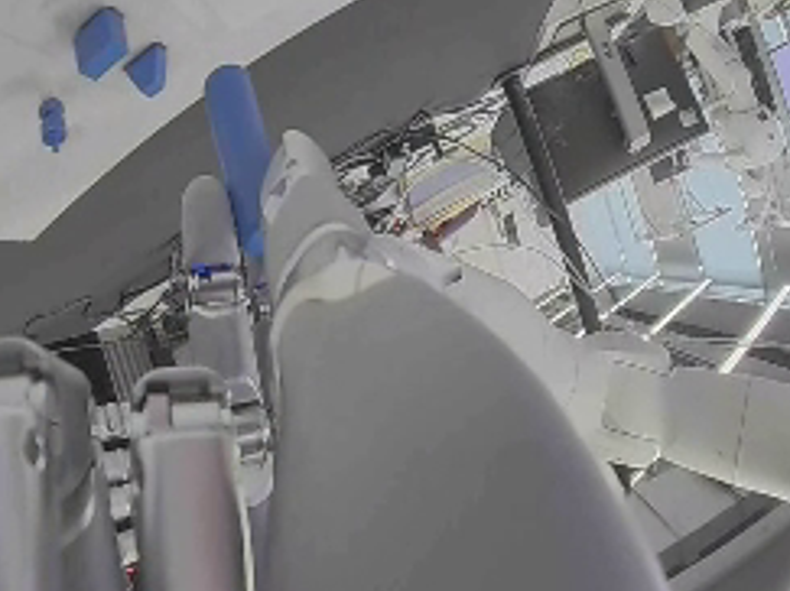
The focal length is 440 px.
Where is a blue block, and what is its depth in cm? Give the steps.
Position in the image: (102, 40)
Edges: (100, 8), (100, 76)
Apparent size = 76 - 8 = 68 px
Physical size ≈ 2.5 cm
Depth = focal length × physical size / apparent size = 440 × 2.5 / 68 = 16.2 cm
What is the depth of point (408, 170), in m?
0.66
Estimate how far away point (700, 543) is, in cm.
260.6
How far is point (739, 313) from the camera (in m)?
3.56
